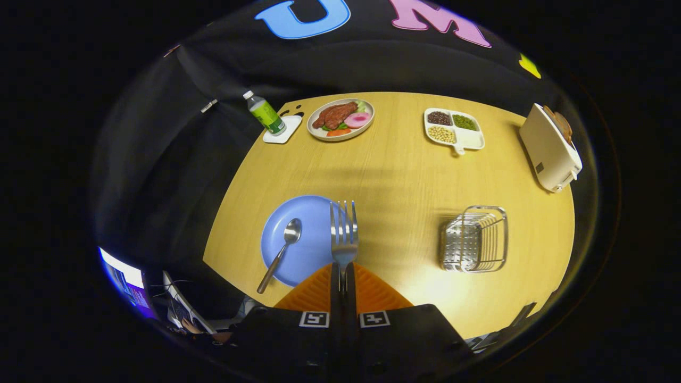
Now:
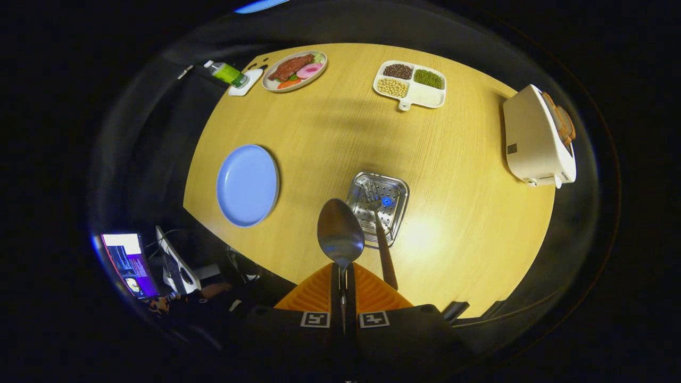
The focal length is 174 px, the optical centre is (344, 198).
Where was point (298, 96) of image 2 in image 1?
[352, 146]
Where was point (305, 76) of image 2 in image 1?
[356, 125]
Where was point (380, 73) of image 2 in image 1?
[426, 122]
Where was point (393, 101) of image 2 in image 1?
[447, 148]
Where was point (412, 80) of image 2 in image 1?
[454, 125]
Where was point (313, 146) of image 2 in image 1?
[385, 196]
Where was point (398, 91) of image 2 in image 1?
[449, 138]
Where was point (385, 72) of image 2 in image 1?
[430, 120]
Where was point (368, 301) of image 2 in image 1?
on the gripper
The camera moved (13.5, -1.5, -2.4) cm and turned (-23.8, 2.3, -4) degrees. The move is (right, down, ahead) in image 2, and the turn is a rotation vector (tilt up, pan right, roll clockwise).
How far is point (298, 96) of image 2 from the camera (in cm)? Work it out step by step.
Match in image 1: (352, 146)
Lens distortion: too large to triangulate
Estimated depth ≈ 36.1 cm
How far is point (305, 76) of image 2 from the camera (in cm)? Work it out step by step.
Match in image 1: (356, 125)
Lens distortion: too large to triangulate
Estimated depth ≈ 34.3 cm
